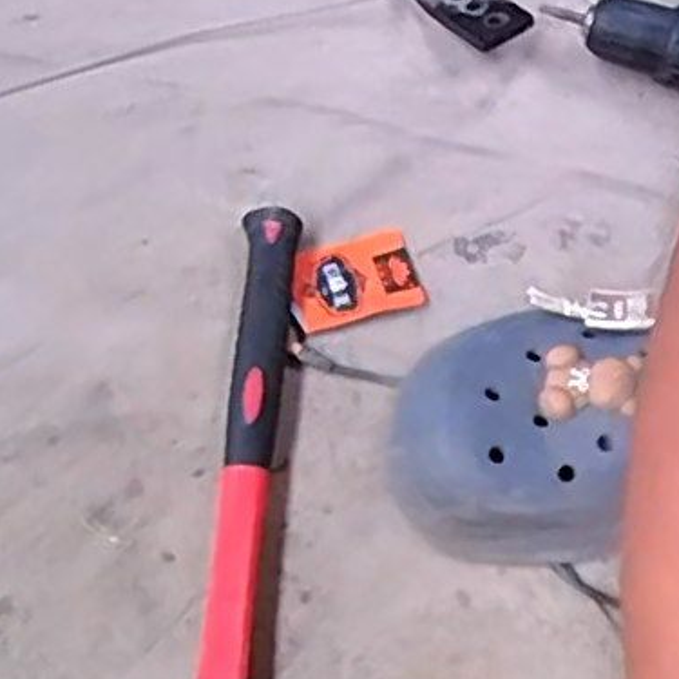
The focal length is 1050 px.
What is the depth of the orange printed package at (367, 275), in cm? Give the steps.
Endpoints: (291, 308), (418, 275)
True span ≈ 6.7 cm
Span in pixels = √((418 - 291)² + (308 - 275)²) = 131 px
Distance = focal length × true span / span in pixels = 1050 × 6.7 / 131 = 53.7 cm
